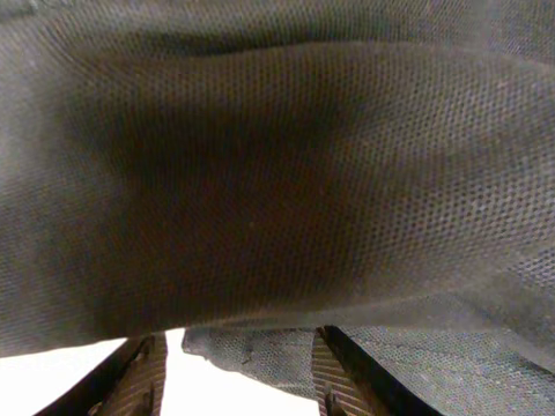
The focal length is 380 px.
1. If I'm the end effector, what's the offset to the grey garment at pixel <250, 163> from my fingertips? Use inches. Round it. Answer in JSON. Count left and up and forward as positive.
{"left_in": 0, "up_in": 2, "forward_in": 0}
